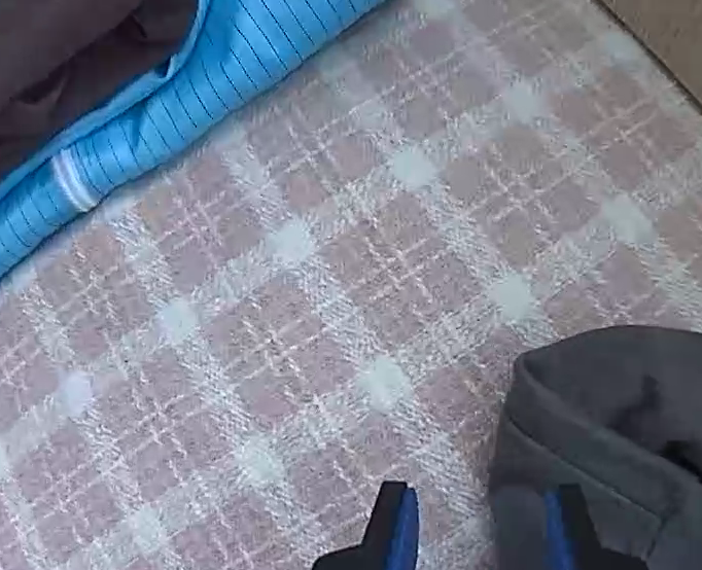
Point (497, 407) closer than 200 mm to the lens?
yes
distance camera point (94, 470)
Give it in mm.
161 mm
So how far away from us is point (485, 261) in this picture, in mm?
157 mm
Is point (454, 512) more in the foreground than point (519, 51)?
yes
How far off is point (519, 169) from point (519, 51), in mm?
41 mm
Find the distance between point (285, 289) and the camera. Give it in mm.
165 mm
Is point (519, 169) in excess of 90 mm from the lens?
yes
